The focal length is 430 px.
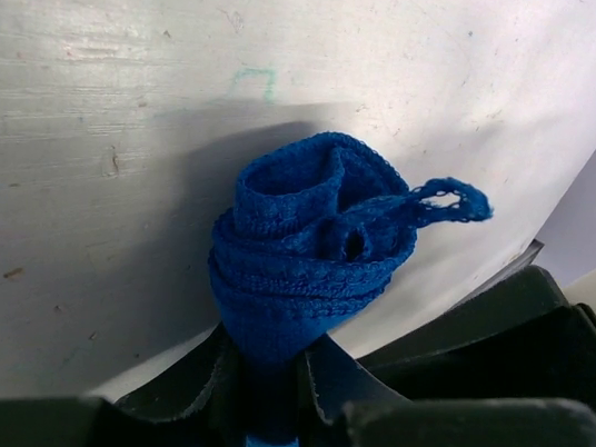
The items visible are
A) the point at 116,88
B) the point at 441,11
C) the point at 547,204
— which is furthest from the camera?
the point at 547,204

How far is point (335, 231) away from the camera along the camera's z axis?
97mm

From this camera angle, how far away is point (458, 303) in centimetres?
45.7

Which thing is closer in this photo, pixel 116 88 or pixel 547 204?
pixel 116 88

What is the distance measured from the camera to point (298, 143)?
0.345 ft

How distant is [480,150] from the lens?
9.16 inches

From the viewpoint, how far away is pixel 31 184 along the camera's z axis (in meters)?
0.08

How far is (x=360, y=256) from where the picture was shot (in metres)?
0.10

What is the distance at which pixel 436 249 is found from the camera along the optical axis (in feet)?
0.93

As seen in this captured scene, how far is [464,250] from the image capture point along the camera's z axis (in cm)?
33.7

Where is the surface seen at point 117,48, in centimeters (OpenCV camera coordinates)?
(-3.1, -3.0, 7.5)

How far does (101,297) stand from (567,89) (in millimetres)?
305

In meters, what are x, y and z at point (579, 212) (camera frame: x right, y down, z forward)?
(0.398, -0.015, 0.606)

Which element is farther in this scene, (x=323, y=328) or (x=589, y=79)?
(x=589, y=79)

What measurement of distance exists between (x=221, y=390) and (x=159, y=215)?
45 mm

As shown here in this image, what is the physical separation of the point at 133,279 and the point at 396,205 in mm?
67

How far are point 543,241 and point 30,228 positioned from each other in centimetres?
70.9

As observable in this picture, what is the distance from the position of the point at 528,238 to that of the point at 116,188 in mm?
566

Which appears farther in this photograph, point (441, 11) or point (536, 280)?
point (536, 280)

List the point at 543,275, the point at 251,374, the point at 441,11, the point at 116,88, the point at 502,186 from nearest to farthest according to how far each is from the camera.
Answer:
the point at 116,88
the point at 251,374
the point at 441,11
the point at 543,275
the point at 502,186

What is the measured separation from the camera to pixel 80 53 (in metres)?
0.07

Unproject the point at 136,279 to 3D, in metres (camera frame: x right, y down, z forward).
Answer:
(-0.041, 0.014, 0.109)

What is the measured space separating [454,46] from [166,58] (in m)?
0.11
